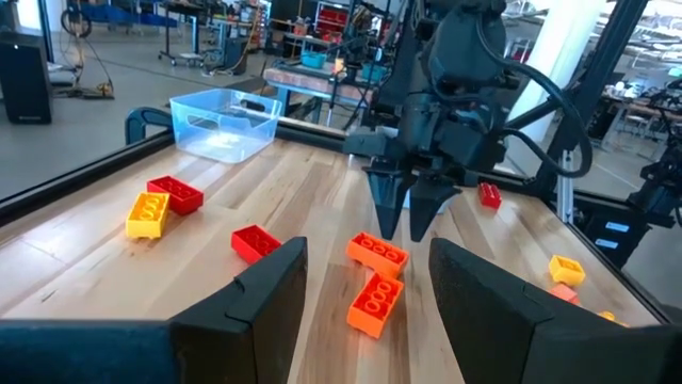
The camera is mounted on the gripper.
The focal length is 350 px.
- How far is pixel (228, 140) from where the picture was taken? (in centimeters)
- Roughly 57.8 cm from the viewpoint.
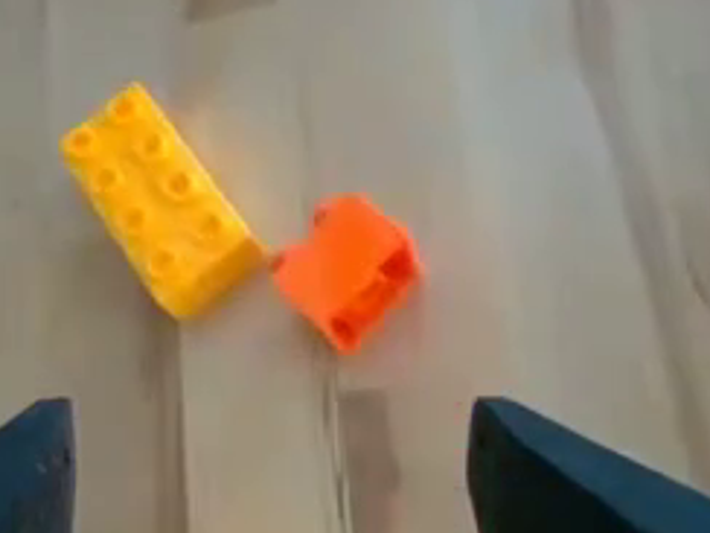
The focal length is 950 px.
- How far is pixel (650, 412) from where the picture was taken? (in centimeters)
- Roughly 24.6 cm from the viewpoint.
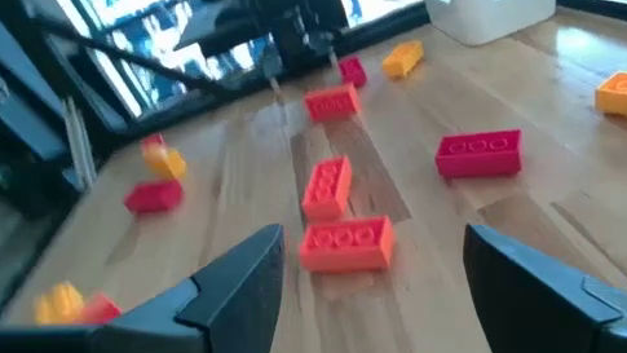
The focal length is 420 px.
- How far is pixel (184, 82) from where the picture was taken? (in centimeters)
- Roughly 70.8 cm from the viewpoint.
